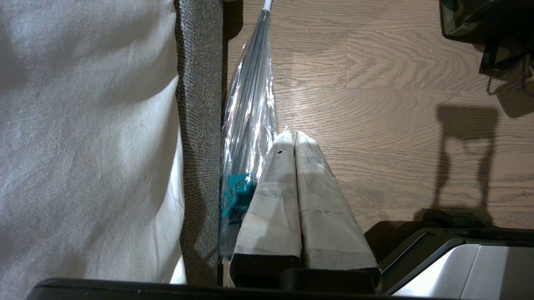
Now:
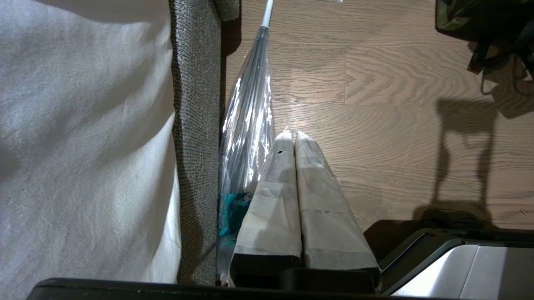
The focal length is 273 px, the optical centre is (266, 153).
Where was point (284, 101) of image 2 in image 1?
[285, 85]
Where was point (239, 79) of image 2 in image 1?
[241, 63]
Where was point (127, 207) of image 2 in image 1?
[132, 151]
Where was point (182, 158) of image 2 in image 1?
[186, 124]
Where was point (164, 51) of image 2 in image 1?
[168, 11]
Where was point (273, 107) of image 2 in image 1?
[275, 90]
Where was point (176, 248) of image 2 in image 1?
[179, 208]
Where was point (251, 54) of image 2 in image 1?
[253, 38]
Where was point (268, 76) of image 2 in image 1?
[269, 59]
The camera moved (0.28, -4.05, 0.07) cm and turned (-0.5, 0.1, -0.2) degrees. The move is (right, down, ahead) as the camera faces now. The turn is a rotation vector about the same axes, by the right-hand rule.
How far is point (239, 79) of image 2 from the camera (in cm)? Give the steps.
Match in image 1: (241, 63)
Lens distortion: small
Corrected for the turn = (241, 63) rotated by (0.5, -0.1, 0.2) degrees = (241, 60)
Shift in y = 60 - 79 = -19 px
Pixels from centre = 60 - 153 = -93 px
Depth = (focal length × move down - pixels from centre × move ahead) / shift = (273 × (-4.05) - (-93) × 0.07) / (-19) = (-1105.65 - (-6.51)) / (-19) = -1099.14 / (-19) = 57.8 cm
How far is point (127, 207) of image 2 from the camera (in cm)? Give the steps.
Match in image 1: (132, 151)
Lens distortion: small
Corrected for the turn = (132, 151) rotated by (0.5, -0.1, 0.2) degrees = (131, 148)
Shift in y = 148 - 207 = -59 px
Pixels from centre = 148 - 153 = -5 px
Depth = (focal length × move down - pixels from centre × move ahead) / shift = (273 × (-4.05) - (-5) × 0.07) / (-59) = (-1105.65 - (-0.35)) / (-59) = -1105.3 / (-59) = 18.7 cm
